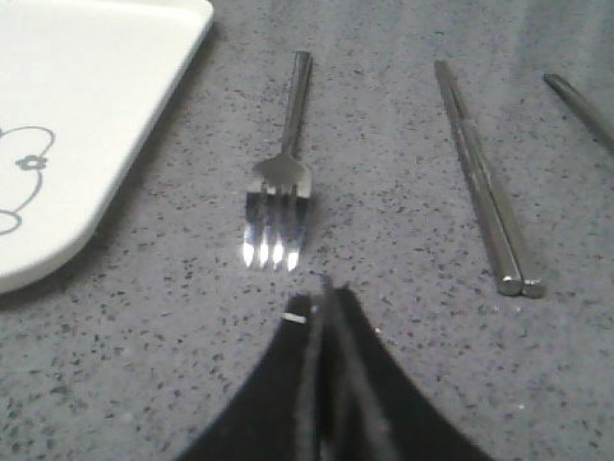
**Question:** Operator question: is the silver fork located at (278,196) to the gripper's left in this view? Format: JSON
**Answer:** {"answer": true}

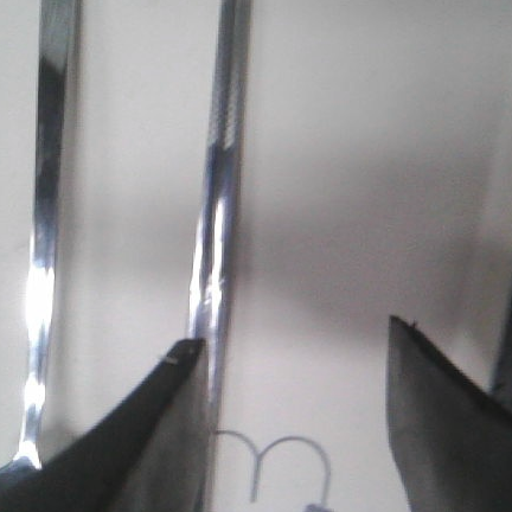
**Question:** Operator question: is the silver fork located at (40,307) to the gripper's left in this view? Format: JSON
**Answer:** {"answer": true}

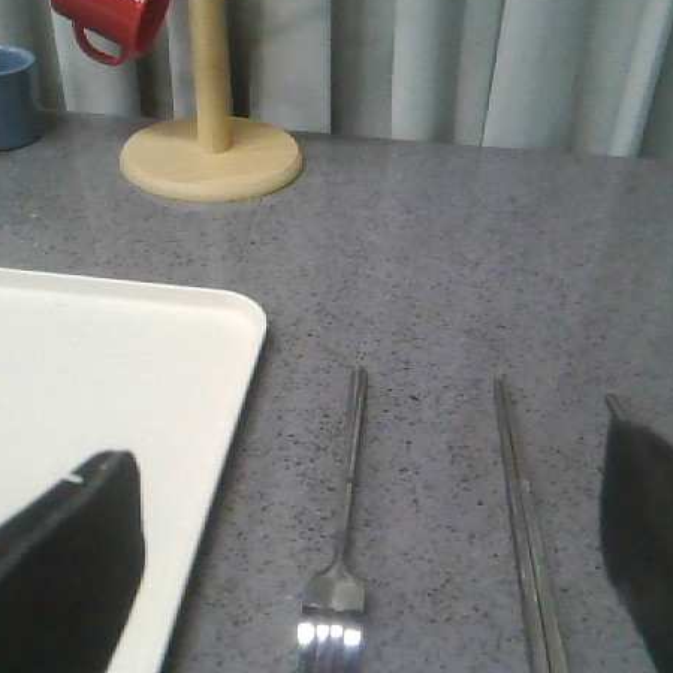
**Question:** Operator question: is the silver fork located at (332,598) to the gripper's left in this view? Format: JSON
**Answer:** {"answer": true}

